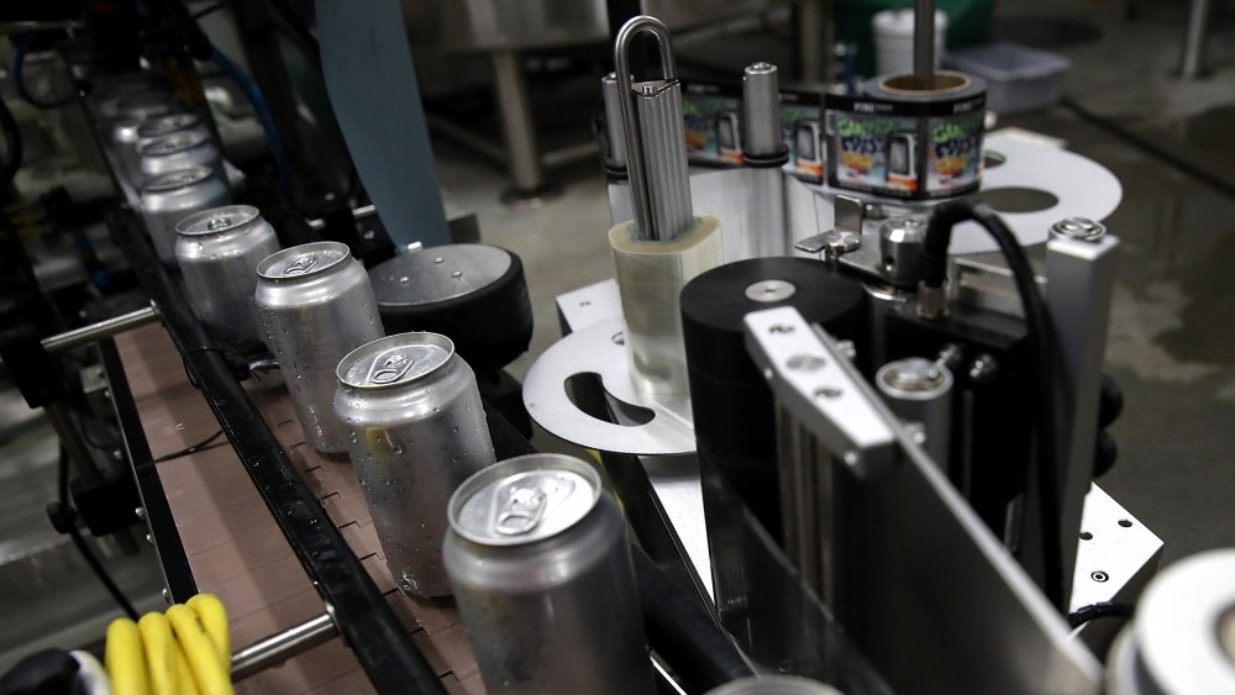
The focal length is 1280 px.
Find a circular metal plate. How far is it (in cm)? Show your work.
Position in the image: (615, 384)
Opposite edges: (539, 358), (693, 451)
Apparent size = sqrt((693 - 539)^2 + (451 - 358)^2) = 180 px
Real size: about 10.2 cm
Depth = focal length * real size / apparent size = 1280 * 10.2 / 180 = 72.5 cm
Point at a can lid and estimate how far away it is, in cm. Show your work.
Position in the image: (524, 500)
Opposite edges: (448, 517), (599, 480)
Apparent size = sqrt((599 - 448)^2 + (517 - 480)^2) = 155 px
Real size: about 5.8 cm
Depth = focal length * real size / apparent size = 1280 * 5.8 / 155 = 47.9 cm
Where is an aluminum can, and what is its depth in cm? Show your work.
Position in the image: (411, 446)
Opposite edges: (404, 335), (421, 594)
Apparent size = sqrt((421 - 404)^2 + (594 - 335)^2) = 260 px
Real size: about 11.1 cm
Depth = focal length * real size / apparent size = 1280 * 11.1 / 260 = 54.6 cm
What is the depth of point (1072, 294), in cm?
45.5
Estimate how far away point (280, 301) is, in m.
0.628
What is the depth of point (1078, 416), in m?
0.475
